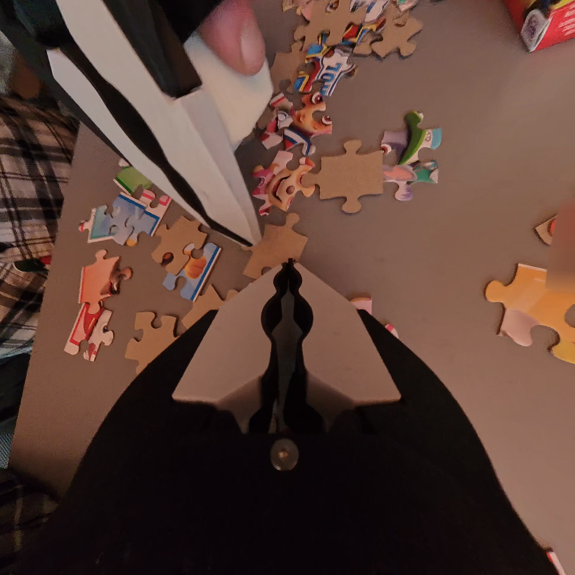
I want to know how far the surface at (215, 501) is from the camera.
A: 43 millimetres B: 64 millimetres

A

At what distance from the camera does the surface at (204, 387) appear?
A: 66 millimetres B: 34 millimetres

A

Depth of the surface at (405, 355) from the viewer?
A: 76 millimetres B: 37 millimetres

A

need distance the surface at (215, 501) to the surface at (546, 36)
A: 258 millimetres B: 120 millimetres

A

From the camera, how far is the surface at (27, 143)?
A: 463 millimetres B: 278 millimetres

B

Can you tell me which is farther away, the surface at (546, 36) or the surface at (148, 186)?
A: the surface at (546, 36) B: the surface at (148, 186)

B

Find the distance between the surface at (204, 387) and the surface at (126, 229).
A: 190 millimetres B: 113 millimetres

A

